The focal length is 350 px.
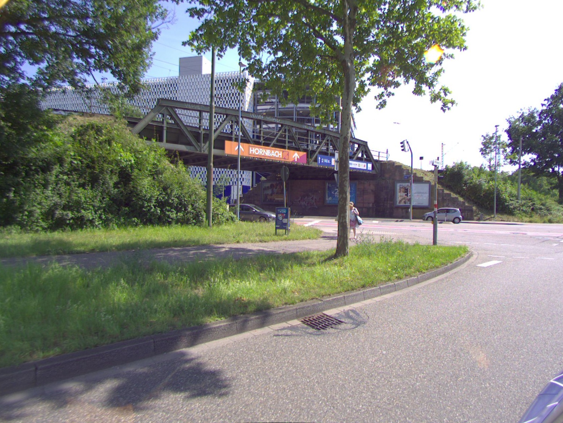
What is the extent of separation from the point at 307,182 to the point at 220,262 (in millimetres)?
35984

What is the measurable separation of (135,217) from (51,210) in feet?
10.3

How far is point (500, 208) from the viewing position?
134ft

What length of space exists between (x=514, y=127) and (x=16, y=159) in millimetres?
68656

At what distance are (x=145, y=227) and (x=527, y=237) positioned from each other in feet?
63.8

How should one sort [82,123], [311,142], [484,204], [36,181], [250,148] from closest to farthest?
[36,181], [82,123], [250,148], [311,142], [484,204]

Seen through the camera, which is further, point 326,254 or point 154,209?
point 154,209

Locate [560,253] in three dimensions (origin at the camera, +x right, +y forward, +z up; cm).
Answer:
(965, 1213, -141)

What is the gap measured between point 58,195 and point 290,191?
30.9 metres

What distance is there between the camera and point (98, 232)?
43.4ft

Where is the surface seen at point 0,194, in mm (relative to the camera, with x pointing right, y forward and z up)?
(-10267, 12739, 609)

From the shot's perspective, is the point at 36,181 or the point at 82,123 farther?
the point at 82,123

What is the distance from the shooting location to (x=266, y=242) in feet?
41.7

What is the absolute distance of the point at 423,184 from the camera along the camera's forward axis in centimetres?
3964

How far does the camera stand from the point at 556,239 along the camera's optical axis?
17713mm

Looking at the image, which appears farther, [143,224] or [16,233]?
[143,224]

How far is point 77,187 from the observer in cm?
1494

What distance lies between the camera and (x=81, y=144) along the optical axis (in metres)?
16.0

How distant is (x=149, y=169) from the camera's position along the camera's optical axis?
55.8ft

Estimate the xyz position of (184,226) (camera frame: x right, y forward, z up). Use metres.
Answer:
(-4.23, 15.26, -0.64)

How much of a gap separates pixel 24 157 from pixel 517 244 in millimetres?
20308

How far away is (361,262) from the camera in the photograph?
760 centimetres

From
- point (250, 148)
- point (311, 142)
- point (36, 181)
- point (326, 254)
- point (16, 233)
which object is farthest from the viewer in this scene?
point (311, 142)
